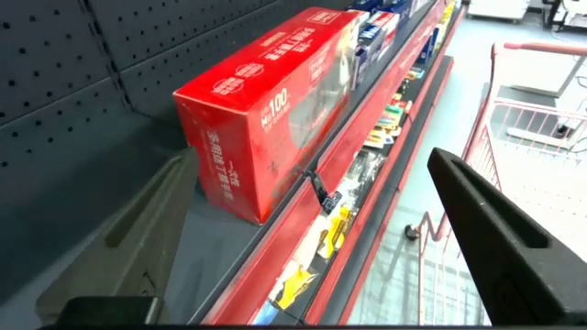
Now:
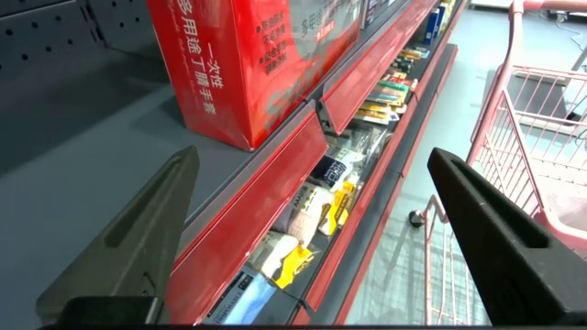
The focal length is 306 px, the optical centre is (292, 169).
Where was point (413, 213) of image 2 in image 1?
[408, 227]
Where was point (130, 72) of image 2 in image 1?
[157, 141]
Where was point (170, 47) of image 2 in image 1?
[199, 155]
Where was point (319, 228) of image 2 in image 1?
[318, 252]
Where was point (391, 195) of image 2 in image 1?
[387, 211]
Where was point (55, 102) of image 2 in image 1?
[98, 173]
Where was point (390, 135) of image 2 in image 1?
[384, 159]
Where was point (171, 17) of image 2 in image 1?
[202, 141]
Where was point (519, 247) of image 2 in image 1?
on the gripper
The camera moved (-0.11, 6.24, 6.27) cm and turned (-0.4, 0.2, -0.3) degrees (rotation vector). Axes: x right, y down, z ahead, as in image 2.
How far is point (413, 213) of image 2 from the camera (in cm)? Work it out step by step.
Match in image 1: (408, 227)
Lens distortion: small
Corrected for the turn = (408, 227) rotated by (0.4, -0.2, 0.3) degrees = (406, 225)
Parallax in y = 225 - 213 = 12 px
Pixels from centre = 225 - 169 = 56 px
Depth = (focal length * move down - pixels from centre * move ahead) / parallax = (306 * 6.24 - 56 * 6.27) / 12 = (1909.44 - 351.12) / 12 = 1558.32 / 12 = 129.9 cm
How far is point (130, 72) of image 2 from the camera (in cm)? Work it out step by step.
Match in image 1: (157, 141)
Lens distortion: small
Corrected for the turn = (157, 141) rotated by (0.4, -0.2, 0.3) degrees = (156, 138)
Parallax in y = 138 - 72 = 66 px
Pixels from centre = 138 - 169 = -31 px
Depth = (focal length * move down - pixels from centre * move ahead) / parallax = (306 * 6.24 - (-31) * 6.27) / 66 = (1909.44 - (-194.37)) / 66 = 2103.81 / 66 = 31.9 cm
